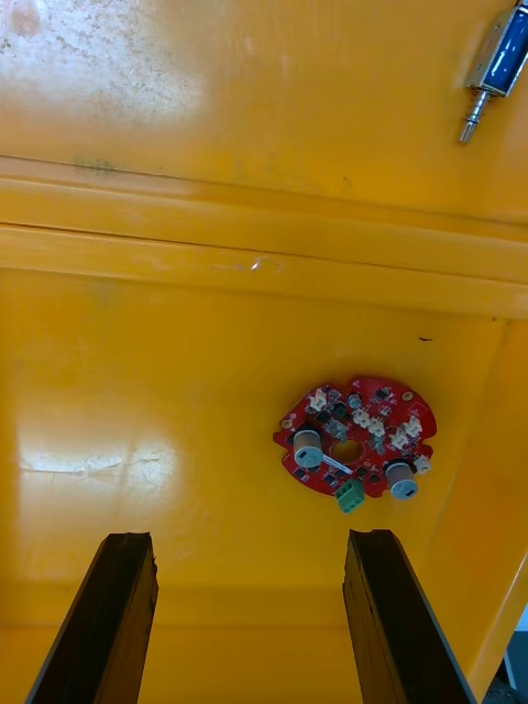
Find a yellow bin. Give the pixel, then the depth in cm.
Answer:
(165,363), 23.8 cm

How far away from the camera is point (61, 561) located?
11.24 inches

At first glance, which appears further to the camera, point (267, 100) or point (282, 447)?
point (282, 447)

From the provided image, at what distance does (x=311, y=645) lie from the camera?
32.0 centimetres

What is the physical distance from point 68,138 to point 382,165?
147 mm

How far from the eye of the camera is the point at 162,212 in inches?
5.82

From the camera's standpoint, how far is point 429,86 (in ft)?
0.648

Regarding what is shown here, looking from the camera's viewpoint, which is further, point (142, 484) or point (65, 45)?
point (142, 484)

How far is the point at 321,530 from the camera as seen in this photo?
0.959ft

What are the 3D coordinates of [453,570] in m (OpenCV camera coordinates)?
(0.130, 0.149, 0.279)

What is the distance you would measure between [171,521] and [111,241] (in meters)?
0.200

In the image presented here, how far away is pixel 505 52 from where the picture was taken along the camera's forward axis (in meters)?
0.182

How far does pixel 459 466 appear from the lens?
0.909ft

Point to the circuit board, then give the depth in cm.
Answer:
(354, 446), 26.0 cm

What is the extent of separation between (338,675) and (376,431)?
20.0 centimetres

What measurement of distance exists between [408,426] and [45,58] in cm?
25.3

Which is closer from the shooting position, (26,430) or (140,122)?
(140,122)

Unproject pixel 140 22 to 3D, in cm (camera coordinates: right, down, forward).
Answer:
(-4.8, -13.5, 18.1)

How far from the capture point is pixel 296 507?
11.13 inches
